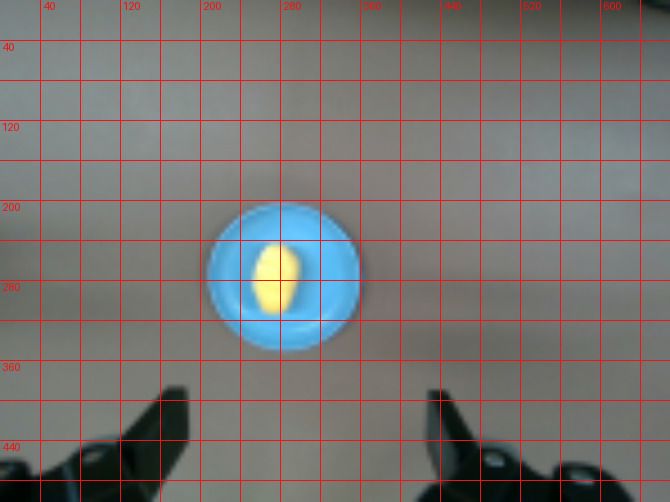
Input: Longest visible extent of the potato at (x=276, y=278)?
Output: It's about 3.4 in long.
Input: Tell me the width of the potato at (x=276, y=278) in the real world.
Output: About 2.1 in, judging by the image.
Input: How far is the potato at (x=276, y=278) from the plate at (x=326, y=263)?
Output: I get 3.2 in.
